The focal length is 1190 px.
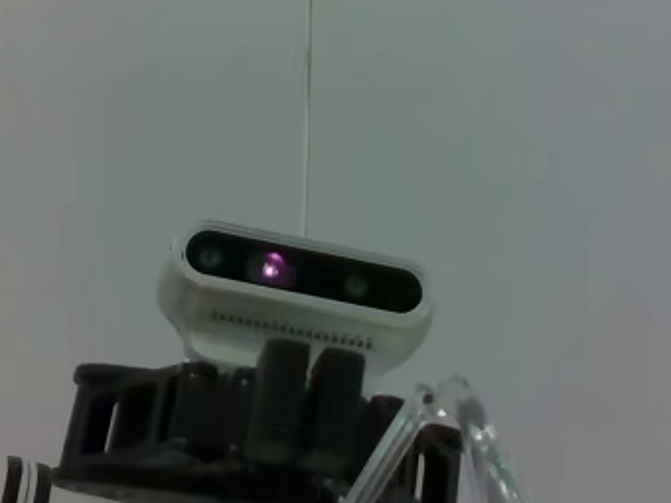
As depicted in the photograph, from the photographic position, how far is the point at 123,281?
2.387ft

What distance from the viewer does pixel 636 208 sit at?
0.754m

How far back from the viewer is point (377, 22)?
2.408 ft

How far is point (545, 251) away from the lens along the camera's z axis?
2.459 feet

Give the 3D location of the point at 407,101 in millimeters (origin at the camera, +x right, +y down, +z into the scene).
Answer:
(45, -93, 737)

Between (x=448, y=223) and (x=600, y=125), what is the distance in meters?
0.114

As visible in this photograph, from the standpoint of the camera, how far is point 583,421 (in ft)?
2.495

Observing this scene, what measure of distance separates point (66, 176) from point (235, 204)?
10.4 cm

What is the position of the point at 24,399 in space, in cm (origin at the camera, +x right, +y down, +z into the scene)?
(-18.7, 8.9, 72.3)

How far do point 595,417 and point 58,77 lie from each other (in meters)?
0.394

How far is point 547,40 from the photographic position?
74.4cm

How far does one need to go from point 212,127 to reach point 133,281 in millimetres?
106

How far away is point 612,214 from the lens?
753mm

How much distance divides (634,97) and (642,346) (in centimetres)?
15.7

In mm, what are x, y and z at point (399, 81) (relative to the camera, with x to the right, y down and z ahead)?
(40, -105, 736)

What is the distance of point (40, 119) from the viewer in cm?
72.0

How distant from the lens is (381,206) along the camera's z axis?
29.04 inches

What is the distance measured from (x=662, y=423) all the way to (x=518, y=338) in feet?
0.354
